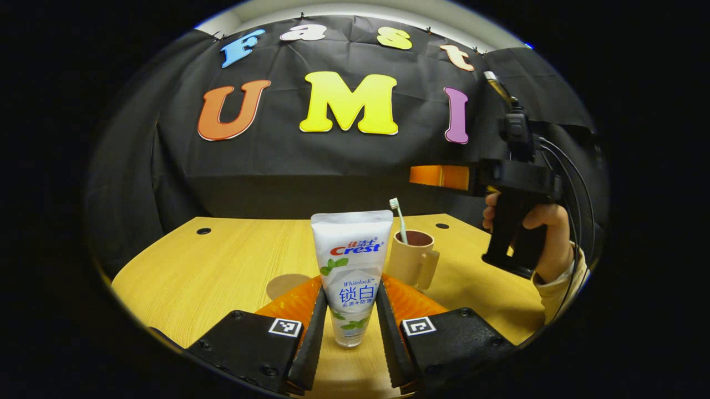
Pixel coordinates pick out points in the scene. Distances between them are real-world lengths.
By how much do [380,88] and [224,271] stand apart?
0.779 m

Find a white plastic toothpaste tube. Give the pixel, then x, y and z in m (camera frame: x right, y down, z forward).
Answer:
(350, 266), at (-0.001, 0.042, 0.098)

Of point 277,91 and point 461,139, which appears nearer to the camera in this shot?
point 277,91

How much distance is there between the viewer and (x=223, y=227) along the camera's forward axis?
0.455m

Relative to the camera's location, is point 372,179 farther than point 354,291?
Yes

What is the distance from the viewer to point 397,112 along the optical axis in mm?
569

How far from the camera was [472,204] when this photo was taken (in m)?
0.738

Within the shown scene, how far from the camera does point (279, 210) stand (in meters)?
0.563

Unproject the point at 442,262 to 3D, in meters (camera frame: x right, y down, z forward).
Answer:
(0.202, 0.153, 0.344)

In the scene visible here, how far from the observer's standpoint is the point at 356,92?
51.8 cm

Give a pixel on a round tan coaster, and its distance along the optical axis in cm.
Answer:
[285,284], 26.3 cm

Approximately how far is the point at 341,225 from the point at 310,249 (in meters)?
0.339

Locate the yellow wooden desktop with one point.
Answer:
(222,260)

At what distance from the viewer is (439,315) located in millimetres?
65

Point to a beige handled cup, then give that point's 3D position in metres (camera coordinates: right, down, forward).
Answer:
[413,257], at (0.093, 0.096, 0.249)

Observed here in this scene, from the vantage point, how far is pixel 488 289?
228 millimetres

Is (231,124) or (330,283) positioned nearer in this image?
(330,283)

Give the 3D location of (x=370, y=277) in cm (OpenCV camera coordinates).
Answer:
(1.1, 5.4, 10.4)

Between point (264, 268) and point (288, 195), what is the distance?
313mm

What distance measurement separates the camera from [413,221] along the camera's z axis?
61.9cm

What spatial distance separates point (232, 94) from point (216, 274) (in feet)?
2.131

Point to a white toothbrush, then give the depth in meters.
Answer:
(403, 234), 0.281 meters
